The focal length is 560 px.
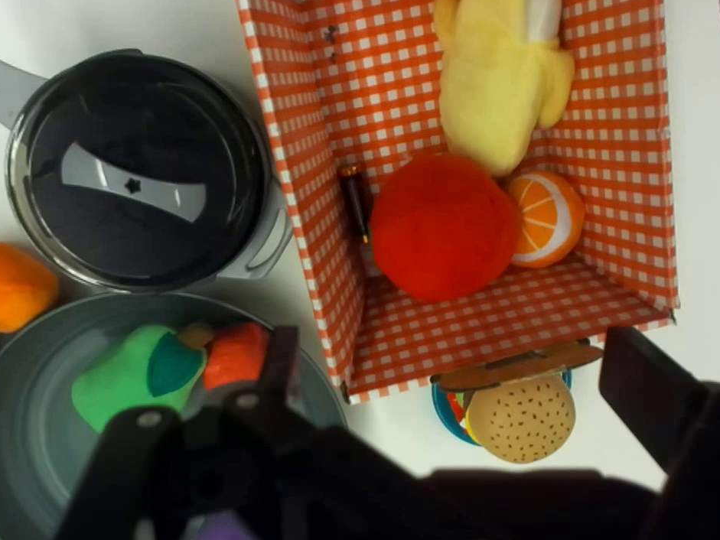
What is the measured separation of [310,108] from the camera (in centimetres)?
30.4

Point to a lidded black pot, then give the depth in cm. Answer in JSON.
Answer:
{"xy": [135, 180], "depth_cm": 25.0}

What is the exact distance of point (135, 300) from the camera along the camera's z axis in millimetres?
351

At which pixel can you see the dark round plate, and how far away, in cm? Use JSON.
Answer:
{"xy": [31, 424], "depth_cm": 37.7}

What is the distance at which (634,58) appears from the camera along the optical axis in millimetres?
265

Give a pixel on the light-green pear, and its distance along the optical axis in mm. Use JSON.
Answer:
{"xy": [124, 378], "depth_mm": 315}

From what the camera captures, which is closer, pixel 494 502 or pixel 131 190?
pixel 494 502

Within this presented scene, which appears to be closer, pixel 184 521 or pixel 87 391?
pixel 184 521

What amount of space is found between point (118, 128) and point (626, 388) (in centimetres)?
22.8

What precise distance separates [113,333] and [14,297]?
0.216 ft

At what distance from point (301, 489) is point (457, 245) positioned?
21.5cm

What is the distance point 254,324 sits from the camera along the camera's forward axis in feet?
1.160

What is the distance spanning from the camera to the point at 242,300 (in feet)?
1.238

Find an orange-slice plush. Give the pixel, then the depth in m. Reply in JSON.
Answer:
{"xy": [548, 217], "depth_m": 0.318}

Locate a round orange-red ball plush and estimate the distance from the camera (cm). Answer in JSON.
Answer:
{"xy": [444, 225], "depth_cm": 28.9}

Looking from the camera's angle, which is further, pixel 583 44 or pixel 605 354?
pixel 583 44

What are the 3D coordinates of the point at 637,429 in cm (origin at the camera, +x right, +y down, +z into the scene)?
(6.9, 4.0, 14.2)

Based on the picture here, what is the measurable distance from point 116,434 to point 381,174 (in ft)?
0.897

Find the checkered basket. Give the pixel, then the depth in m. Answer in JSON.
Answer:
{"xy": [376, 95], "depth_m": 0.339}

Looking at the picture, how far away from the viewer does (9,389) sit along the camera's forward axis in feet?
1.177

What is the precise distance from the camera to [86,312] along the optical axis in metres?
0.346

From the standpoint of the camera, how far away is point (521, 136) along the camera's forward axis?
0.309 metres

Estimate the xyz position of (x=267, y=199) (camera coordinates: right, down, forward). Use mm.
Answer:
(-46, -35, 280)
